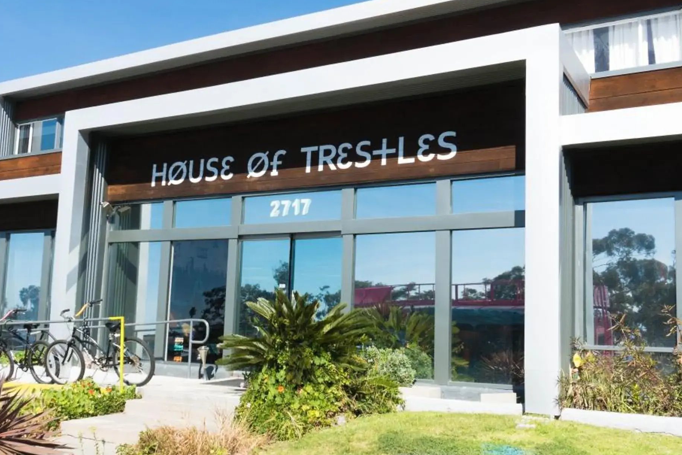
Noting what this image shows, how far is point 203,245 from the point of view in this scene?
45.9 feet

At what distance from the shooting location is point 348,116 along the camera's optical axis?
12678 millimetres

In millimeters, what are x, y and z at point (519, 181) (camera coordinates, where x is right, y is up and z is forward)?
(2605, 667, 11181)

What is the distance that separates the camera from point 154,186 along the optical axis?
14.6 m

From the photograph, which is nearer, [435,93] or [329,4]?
[435,93]

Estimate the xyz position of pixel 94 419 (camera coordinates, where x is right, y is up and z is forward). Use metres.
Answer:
(-3.13, -2.44, 9.17)

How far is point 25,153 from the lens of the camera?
55.6 ft

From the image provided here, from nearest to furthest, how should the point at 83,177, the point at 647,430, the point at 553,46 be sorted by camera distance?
the point at 647,430, the point at 553,46, the point at 83,177

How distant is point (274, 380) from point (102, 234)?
7.60m

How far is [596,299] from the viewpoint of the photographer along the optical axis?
34.8 ft

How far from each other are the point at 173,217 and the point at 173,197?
15.8 inches

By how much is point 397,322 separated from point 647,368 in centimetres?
377

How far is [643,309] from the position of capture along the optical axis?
10370 millimetres

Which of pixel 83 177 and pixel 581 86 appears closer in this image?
pixel 581 86

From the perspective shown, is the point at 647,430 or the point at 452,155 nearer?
the point at 647,430

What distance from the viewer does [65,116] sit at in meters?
15.4

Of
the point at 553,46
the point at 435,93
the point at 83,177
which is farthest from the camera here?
the point at 83,177

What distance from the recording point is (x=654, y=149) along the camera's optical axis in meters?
10.6

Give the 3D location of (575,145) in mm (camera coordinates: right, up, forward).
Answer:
(3126, 1092, 10277)

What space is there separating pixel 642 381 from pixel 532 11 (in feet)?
25.4

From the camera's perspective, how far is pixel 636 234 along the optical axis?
10.6 m

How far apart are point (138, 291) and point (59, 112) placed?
7.81 metres

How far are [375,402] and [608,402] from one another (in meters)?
2.73
